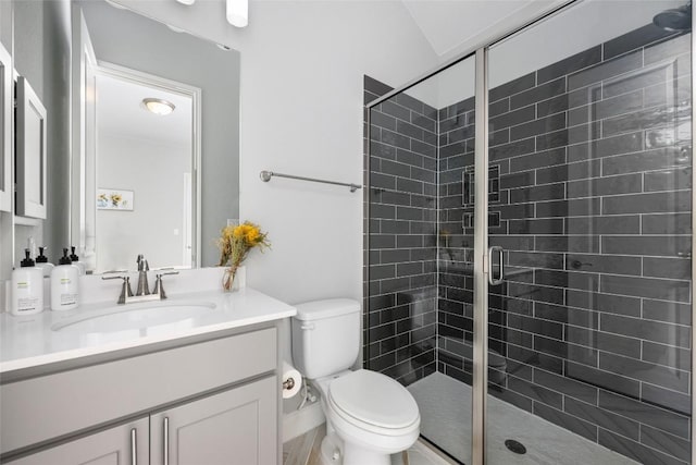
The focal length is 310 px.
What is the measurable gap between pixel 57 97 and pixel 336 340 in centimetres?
152

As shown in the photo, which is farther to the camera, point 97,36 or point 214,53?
point 214,53

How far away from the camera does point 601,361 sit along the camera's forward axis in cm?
162

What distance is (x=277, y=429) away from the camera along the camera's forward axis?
1.08m

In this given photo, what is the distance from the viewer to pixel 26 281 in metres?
0.95

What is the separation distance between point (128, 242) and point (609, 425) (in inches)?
95.7

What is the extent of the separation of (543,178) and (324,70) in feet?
4.62

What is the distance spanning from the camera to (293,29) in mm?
1707

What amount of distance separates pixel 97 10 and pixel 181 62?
1.01ft

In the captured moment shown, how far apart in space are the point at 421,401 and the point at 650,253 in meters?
1.44

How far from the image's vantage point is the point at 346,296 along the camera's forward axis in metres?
1.98

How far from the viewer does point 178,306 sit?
121 cm

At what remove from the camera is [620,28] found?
1.51 m

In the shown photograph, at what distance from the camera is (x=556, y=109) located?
1752 mm

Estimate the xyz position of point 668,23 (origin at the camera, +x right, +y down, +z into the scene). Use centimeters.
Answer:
(136, -89, 132)

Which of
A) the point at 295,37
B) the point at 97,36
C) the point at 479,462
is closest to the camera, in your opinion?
the point at 97,36

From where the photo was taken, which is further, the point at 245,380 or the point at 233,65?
the point at 233,65

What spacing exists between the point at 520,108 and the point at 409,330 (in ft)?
5.03

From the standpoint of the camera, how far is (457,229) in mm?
1873

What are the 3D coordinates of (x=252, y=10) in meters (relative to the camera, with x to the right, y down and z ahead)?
(-0.48, -1.12, 1.57)

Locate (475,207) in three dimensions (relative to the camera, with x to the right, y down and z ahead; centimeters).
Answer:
(62, -12, 151)

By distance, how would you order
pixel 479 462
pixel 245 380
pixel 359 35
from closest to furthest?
pixel 245 380
pixel 479 462
pixel 359 35

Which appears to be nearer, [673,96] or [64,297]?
[64,297]
